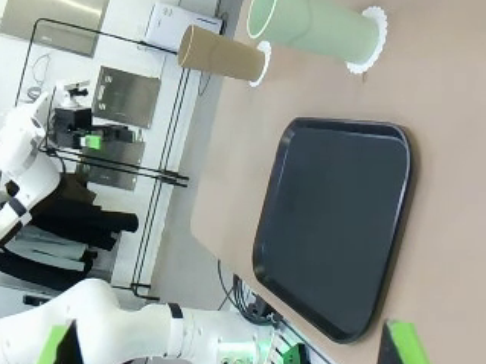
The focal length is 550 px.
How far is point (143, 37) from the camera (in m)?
4.389
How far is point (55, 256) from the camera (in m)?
4.271
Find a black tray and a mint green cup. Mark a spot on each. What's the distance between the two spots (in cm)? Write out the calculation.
Black tray: at (335, 206), depth ≈ 70.3 cm
Mint green cup: at (287, 15), depth ≈ 64.1 cm
Gap in the image plane ≈ 24.6 cm
Depth gap = 70.3 − 64.1 = 6.2 cm
Straight-line distance = √(gap in the image plane² + depth gap²) = √(24.6² + 6.2²) = 25.4 cm
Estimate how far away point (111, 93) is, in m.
4.532
